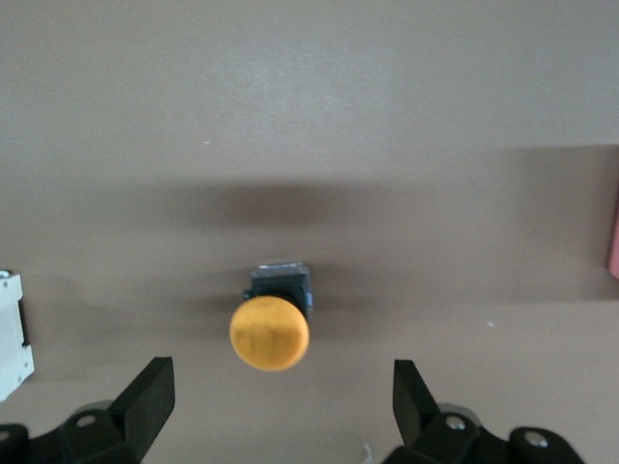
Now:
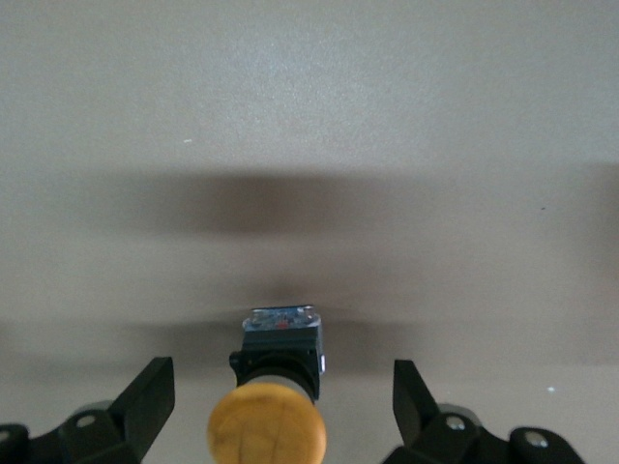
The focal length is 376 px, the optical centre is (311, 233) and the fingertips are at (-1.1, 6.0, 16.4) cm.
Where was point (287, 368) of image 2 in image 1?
[283, 294]
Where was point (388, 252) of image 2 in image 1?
[358, 222]
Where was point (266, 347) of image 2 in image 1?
[268, 286]
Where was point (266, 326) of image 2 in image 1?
[268, 274]
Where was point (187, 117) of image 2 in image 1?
[206, 125]
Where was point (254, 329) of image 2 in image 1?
[260, 276]
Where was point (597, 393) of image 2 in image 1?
[526, 326]
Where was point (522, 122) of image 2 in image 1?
[453, 116]
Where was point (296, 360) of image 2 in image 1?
[289, 291]
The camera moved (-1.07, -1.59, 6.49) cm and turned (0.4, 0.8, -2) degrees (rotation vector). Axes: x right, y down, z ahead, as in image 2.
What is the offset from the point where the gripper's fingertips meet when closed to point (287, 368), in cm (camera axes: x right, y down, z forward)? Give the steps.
Same point in image 1: (283, 294)
Lens distortion: small
Corrected for the turn = (283, 294) rotated by (-0.4, -0.8, 2) degrees = (276, 296)
Parallax in y = 296 - 368 = -72 px
Pixels from centre = 296 - 233 = 63 px
Depth = (focal length · move down - pixels from centre · move ahead) / parallax = (376 · (-1.59) - 63 · 6.49) / (-72) = (-597.84 - 408.87) / (-72) = -1006.71 / (-72) = 14.0 cm
Right of the camera = (x - centre x) · depth / focal length = (287 - 311) · 14.0 / 376 = -0.9 cm
Down from the camera = (y - centre y) · depth / focal length = (368 - 233) · 14.0 / 376 = 5.0 cm
From the fingertips = (right, down, depth) - fingertips = (-0.9, 5.0, 14.0) - (-1.1, 6.0, 16.4) = (0.2, -1.0, -2.4) cm
Between the fingers? maybe
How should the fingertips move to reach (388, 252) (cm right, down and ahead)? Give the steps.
Same point in image 1: (358, 222)
Lens distortion: small
Corrected for the turn = (358, 222) rotated by (-0.4, -0.8, 2) degrees = (353, 226)
Parallax in x = 353 - 388 = -35 px
Pixels from centre = 353 - 311 = 42 px
Depth = (focal length · move right - pixels from centre · move ahead) / parallax = (376 · (-1.07) - 42 · 6.49) / (-35) = (-402.32 - 272.58) / (-35) = -674.9 / (-35) = 19.3 cm
Right of the camera = (x - centre x) · depth / focal length = (388 - 311) · 19.3 / 376 = 4.0 cm
Down from the camera = (y - centre y) · depth / focal length = (252 - 233) · 19.3 / 376 = 1.0 cm
From the fingertips = (right, down, depth) - fingertips = (4.0, 1.0, 19.3) - (-1.1, 6.0, 16.4) = (5.1, -5.0, 2.9) cm
Between the fingers? no
